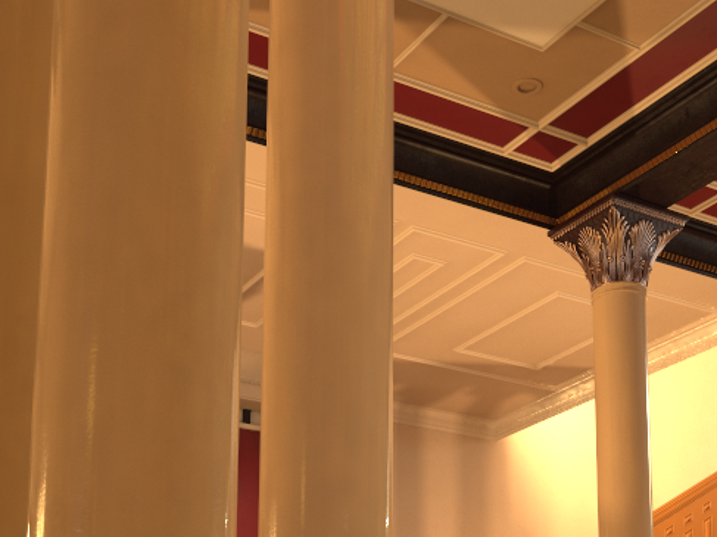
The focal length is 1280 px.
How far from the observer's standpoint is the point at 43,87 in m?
3.16

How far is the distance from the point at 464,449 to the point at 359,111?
419 inches

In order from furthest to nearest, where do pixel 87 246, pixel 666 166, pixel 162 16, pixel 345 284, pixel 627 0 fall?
pixel 666 166 > pixel 627 0 > pixel 345 284 > pixel 162 16 > pixel 87 246

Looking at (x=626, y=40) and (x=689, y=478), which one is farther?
(x=689, y=478)

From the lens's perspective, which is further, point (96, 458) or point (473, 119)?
point (473, 119)

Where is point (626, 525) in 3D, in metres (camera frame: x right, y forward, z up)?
(1.70, 7.91, -1.58)

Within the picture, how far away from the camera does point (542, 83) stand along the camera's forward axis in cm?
803

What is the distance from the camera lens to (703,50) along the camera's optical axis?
25.4 feet

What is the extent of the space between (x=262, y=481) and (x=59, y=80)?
1.27 meters

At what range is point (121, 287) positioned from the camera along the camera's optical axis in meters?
2.15

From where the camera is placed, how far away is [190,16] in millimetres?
2383

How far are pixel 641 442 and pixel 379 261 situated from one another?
5.10m

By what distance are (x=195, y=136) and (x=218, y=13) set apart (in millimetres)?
249

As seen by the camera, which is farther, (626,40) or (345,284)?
(626,40)

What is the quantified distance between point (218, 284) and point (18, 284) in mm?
874

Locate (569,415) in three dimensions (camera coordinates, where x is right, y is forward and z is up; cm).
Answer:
(245, 1487, -167)

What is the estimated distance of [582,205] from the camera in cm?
885

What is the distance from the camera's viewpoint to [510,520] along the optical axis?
13.9m

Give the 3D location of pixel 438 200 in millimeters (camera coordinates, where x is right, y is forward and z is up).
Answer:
(556, 9590, 458)

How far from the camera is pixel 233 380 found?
7.30 feet

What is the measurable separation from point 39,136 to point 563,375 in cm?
1025

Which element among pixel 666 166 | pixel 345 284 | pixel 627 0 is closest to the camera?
pixel 345 284

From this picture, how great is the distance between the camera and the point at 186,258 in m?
2.20
